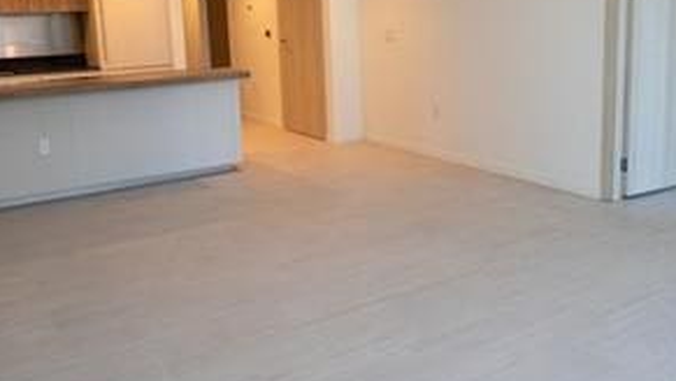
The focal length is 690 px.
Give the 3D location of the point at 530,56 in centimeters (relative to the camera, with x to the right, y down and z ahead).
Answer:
(146, -101, 510)

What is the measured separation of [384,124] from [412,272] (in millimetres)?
3388

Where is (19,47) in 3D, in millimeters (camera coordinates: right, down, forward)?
(-3363, -1530, 7392)

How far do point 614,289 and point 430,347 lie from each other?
107 centimetres

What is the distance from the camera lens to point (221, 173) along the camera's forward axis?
5.88 meters

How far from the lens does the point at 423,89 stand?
20.4ft

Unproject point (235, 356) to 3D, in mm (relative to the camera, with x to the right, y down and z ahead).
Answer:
(-402, 650, 2858)

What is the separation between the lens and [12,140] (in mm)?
4988

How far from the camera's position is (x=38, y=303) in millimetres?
3437

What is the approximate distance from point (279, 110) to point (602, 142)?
4151 millimetres

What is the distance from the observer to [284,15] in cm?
738

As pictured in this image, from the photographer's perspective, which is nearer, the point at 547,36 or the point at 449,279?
the point at 449,279

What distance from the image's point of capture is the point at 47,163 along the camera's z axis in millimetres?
5149

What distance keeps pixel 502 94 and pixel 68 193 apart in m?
3.41

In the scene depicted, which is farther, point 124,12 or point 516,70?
point 124,12

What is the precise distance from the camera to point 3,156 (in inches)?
196

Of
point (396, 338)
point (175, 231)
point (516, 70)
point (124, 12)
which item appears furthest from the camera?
point (124, 12)

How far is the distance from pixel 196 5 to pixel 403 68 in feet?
13.4

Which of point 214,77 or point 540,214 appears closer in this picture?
point 540,214

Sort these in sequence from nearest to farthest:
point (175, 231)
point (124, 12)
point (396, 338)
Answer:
point (396, 338)
point (175, 231)
point (124, 12)

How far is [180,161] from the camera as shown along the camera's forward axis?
5.67m

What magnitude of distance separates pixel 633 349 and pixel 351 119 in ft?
15.2

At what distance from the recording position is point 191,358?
285cm
